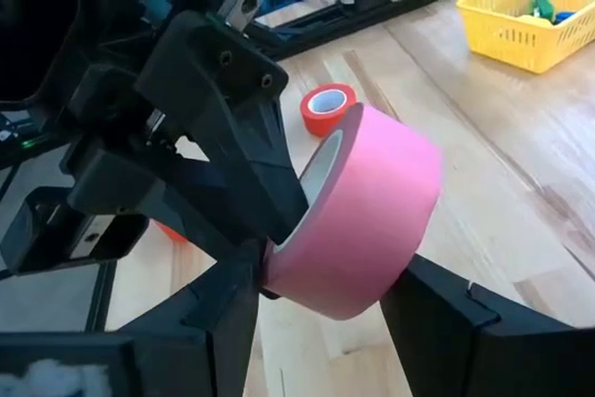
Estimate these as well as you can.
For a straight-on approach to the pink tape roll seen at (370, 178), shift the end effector 0.8 centimeters to the right and 3.0 centimeters up.
